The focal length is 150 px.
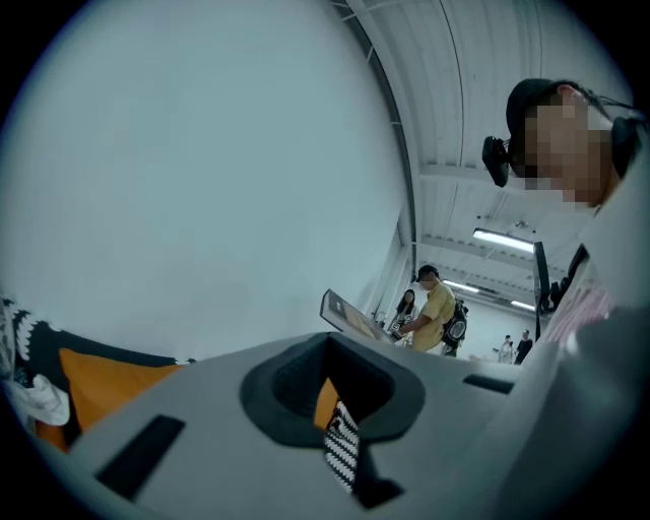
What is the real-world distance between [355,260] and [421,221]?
2073 millimetres

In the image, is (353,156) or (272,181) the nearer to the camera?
(272,181)

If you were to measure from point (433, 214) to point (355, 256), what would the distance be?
193.6cm

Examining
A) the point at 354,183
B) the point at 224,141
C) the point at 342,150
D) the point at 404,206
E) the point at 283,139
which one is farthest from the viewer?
the point at 404,206

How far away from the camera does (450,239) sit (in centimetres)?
234.7

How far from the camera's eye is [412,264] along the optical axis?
3.785 m

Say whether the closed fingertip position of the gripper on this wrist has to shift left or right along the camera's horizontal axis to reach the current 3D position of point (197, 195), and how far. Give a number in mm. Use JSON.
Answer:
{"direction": "left", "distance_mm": 315}

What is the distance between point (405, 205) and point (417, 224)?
0.496m

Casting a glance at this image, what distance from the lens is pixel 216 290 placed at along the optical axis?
15.25 inches

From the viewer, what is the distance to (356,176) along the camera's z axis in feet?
2.619

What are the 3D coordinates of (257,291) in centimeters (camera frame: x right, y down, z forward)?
(-23.0, 11.3, 49.9)

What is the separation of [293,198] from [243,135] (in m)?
0.258

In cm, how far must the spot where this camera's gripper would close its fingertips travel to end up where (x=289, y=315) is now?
60.0

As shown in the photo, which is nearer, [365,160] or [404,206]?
[365,160]

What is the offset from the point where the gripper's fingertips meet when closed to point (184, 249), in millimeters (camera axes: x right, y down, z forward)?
(-351, -78, 189)

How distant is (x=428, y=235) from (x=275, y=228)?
9.911 feet

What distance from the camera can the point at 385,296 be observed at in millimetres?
2684

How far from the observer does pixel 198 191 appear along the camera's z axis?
29.3cm

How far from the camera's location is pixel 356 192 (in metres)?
0.834

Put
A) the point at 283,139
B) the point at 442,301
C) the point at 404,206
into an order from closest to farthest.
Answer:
the point at 283,139 → the point at 442,301 → the point at 404,206

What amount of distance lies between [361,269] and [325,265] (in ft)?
1.474

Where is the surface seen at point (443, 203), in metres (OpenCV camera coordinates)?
(1.663, -0.781, 1.747)

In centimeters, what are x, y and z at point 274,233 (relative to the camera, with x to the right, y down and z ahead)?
(-16.6, -8.9, 50.0)

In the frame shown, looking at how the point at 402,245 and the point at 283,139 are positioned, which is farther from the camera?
the point at 402,245

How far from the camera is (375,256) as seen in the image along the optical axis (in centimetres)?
131.8

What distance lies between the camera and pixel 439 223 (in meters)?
2.151

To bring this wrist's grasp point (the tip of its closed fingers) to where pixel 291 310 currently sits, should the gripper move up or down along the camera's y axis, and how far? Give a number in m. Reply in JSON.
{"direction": "down", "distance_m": 0.173}
